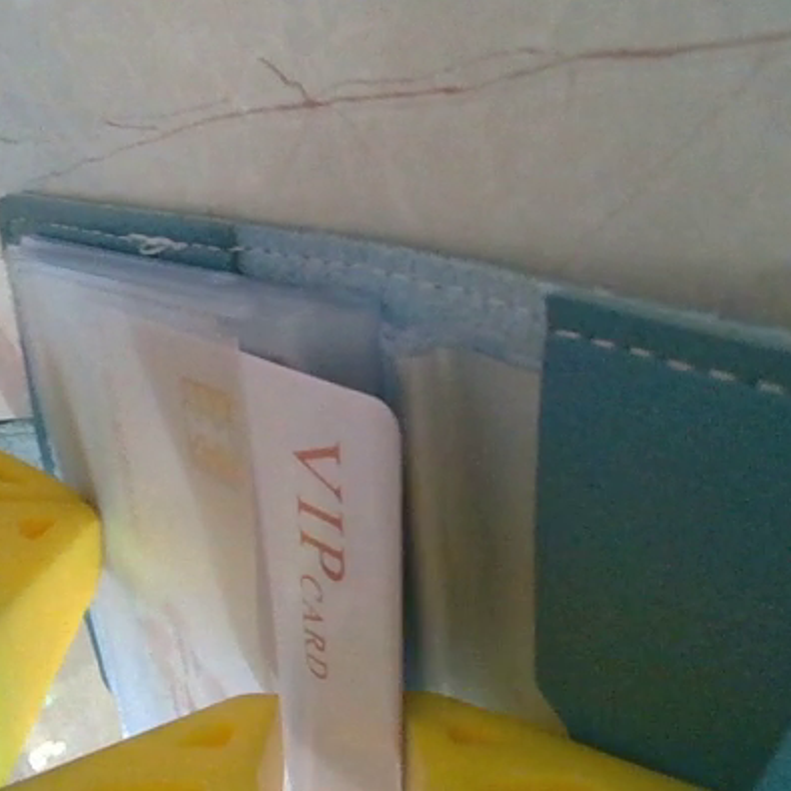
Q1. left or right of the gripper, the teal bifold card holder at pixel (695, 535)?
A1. right

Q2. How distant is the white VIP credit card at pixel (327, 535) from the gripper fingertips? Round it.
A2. 3cm

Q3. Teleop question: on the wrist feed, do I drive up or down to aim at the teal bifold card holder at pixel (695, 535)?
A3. up

